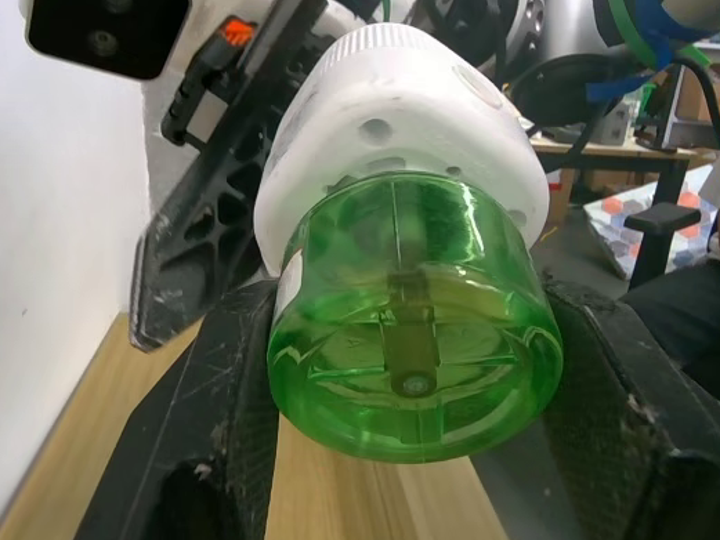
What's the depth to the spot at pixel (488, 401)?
0.080 m
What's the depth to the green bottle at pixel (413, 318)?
0.071 m
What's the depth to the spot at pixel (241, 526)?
0.063 m
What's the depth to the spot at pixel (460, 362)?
0.076 m
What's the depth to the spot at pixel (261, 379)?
0.073 m
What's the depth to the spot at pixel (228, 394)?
0.064 m
